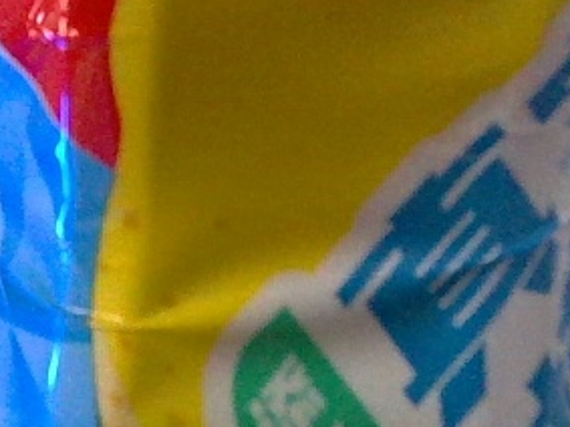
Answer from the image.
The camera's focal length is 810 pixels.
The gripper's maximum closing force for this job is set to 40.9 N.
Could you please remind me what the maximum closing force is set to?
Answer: 40.9 N
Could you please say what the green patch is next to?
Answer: The green patch is next to the large blue lettering, below and to its left.
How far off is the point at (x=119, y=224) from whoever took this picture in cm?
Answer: 5.9
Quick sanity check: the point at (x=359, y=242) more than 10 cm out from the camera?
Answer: Nope
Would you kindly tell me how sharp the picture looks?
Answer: The picture looks soft and grainy, with blurry details.
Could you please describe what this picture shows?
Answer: It is a close-up of colourful printed packaging, mostly yellow with blue and white lettering and a green patch, beside a shiny blue and red surface.
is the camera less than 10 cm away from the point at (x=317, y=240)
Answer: Yep
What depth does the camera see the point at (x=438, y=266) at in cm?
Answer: 6.4
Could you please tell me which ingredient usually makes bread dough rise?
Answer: Yeast
